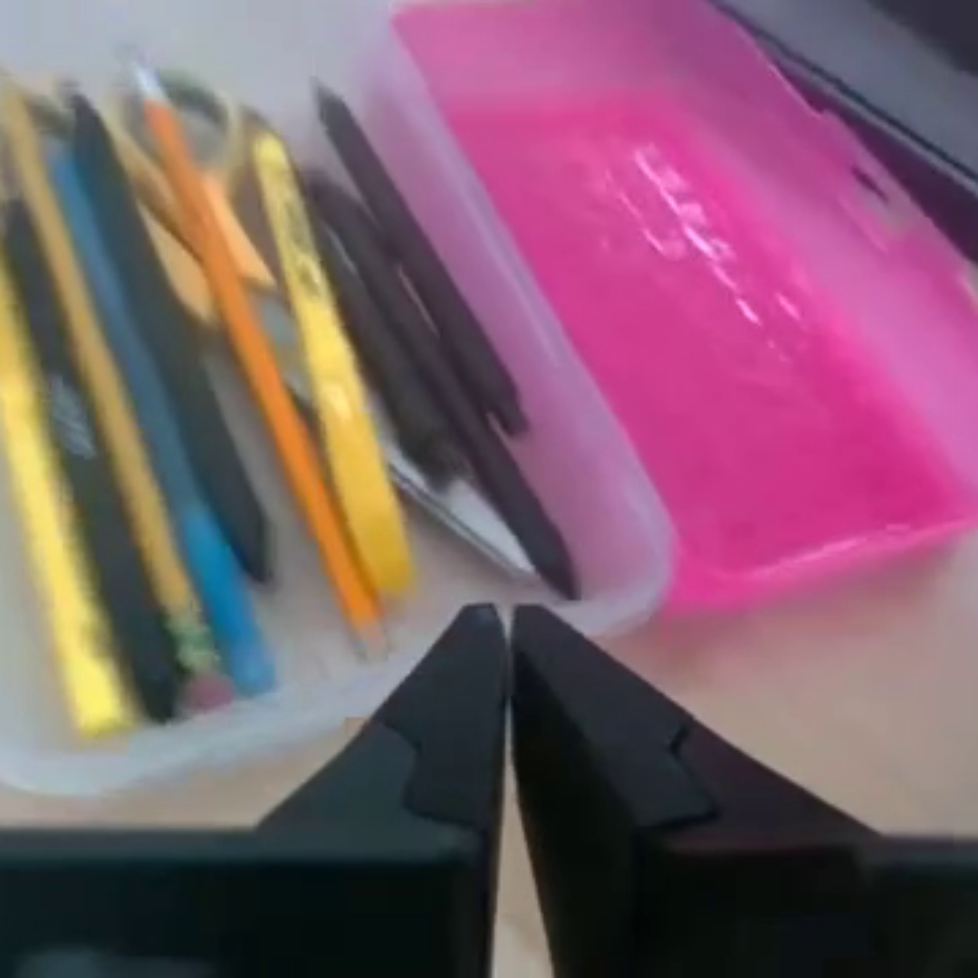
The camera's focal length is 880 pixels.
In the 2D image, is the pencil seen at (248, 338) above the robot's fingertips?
Yes.

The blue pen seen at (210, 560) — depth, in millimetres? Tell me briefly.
Somewhere near 181 mm.

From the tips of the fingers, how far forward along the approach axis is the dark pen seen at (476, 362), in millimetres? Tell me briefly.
The dark pen seen at (476, 362) is 116 mm ahead.

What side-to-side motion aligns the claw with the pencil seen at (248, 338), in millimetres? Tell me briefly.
Close to 54 mm left.

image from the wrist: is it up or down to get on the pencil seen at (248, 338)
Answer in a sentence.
Shift up, then it points at the pencil seen at (248, 338).

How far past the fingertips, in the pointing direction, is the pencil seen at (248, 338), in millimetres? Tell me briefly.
112 mm more.

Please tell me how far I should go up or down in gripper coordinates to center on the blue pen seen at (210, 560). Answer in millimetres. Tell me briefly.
You'd move 23 mm down.

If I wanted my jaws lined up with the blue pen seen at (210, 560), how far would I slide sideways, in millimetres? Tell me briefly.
56 mm left or so.

